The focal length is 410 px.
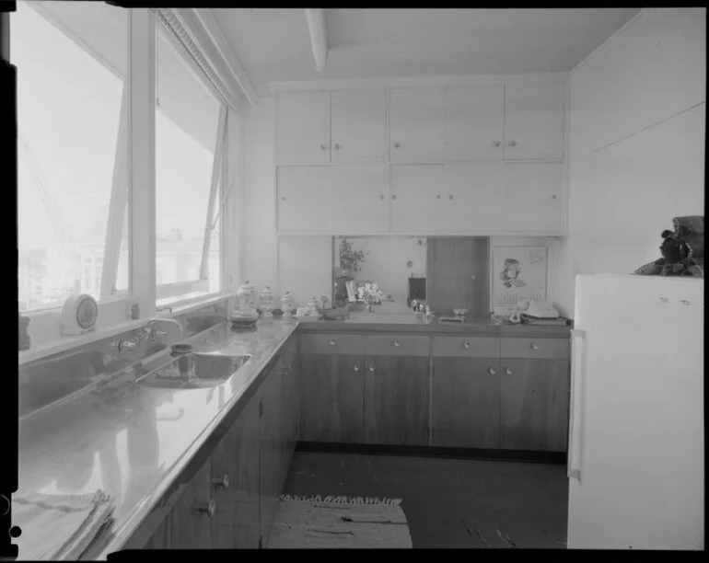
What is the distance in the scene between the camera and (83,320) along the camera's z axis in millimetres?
1477

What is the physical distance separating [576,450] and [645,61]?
2215 mm

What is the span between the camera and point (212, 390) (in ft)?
4.90

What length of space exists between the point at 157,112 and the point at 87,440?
1.94 m

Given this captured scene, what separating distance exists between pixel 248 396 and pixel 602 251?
251 cm

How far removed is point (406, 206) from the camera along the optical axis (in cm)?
328

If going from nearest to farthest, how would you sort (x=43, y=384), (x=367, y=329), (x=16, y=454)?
(x=16, y=454)
(x=43, y=384)
(x=367, y=329)

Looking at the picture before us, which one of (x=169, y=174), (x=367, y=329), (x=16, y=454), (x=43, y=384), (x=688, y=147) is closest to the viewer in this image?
(x=16, y=454)

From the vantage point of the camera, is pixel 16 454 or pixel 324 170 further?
pixel 324 170

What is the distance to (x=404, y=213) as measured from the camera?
328 centimetres

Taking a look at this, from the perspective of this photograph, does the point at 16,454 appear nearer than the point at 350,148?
Yes

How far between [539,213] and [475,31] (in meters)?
1.40

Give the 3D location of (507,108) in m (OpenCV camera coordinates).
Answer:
(1.20, -1.36, 3.18)

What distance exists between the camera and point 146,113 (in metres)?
2.03

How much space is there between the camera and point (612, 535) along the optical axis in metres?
1.44

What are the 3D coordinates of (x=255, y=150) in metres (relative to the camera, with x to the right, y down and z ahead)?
(-0.89, -1.18, 3.65)

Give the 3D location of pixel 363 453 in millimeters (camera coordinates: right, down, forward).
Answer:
(66, 1290, 3043)

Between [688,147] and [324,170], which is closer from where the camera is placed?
[688,147]

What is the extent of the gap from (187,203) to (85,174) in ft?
3.81

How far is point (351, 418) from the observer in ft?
10.0

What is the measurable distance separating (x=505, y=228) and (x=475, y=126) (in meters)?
0.84

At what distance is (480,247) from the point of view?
11.5 feet

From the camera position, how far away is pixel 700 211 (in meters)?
1.93
